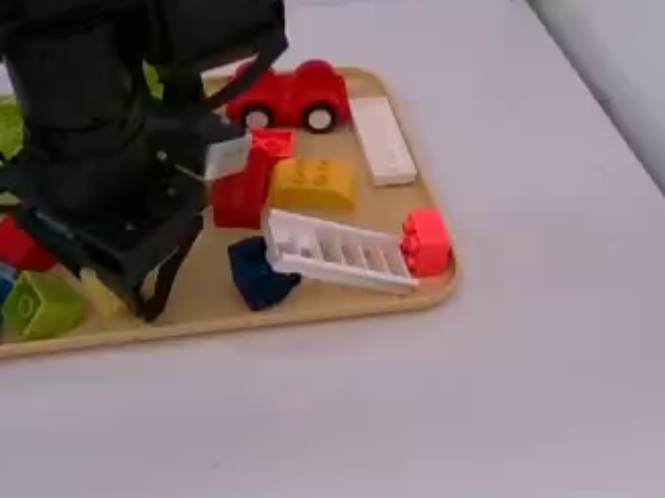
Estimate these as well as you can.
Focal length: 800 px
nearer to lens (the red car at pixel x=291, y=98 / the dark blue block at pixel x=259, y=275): dark blue block
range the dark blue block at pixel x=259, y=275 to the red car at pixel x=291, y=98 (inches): 8
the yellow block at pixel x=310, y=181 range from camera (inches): 22
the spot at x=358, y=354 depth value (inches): 19
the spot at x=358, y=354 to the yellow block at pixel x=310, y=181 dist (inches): 5
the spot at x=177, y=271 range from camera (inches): 21
